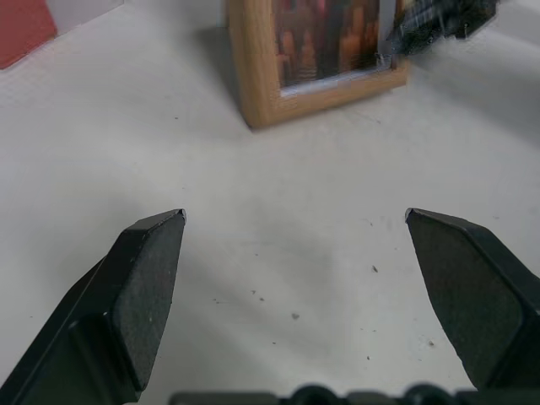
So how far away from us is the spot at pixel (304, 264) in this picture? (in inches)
About 6 in.
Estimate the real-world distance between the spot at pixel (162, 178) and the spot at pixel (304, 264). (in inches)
About 4 in.
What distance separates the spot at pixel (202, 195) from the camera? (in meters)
About 0.18 m.
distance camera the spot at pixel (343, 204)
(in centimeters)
About 18 cm.
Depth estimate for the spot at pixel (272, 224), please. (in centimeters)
About 17 cm.
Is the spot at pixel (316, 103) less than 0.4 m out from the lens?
Yes.
